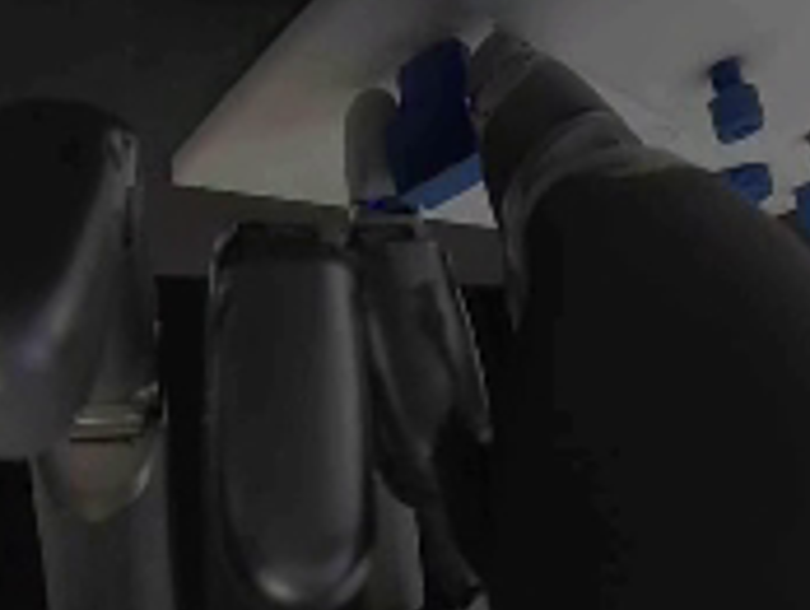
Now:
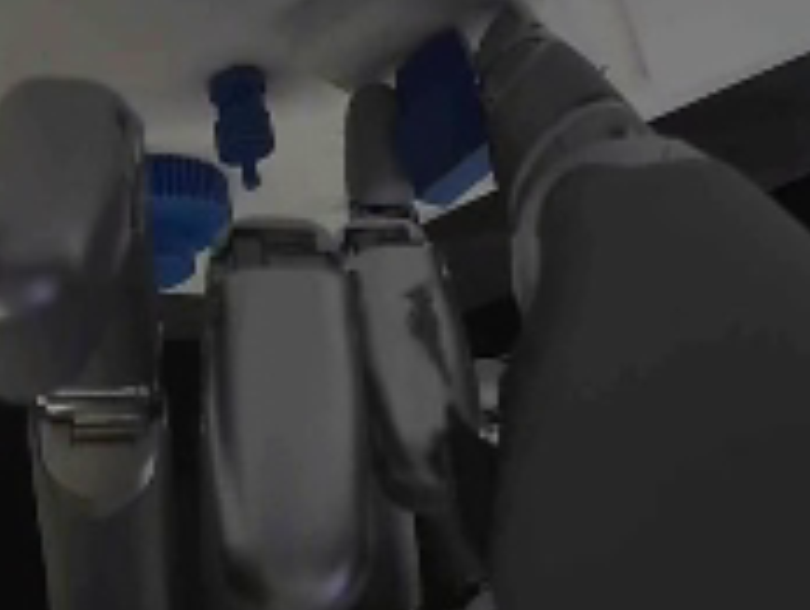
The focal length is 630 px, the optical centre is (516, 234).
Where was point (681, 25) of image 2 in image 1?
out of view
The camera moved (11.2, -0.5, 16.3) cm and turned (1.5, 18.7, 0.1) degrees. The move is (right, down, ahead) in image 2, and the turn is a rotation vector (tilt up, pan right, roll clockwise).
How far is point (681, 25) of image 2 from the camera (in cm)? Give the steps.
Match in image 1: out of view, so can't triangulate
Estimated depth ≈ 17.4 cm
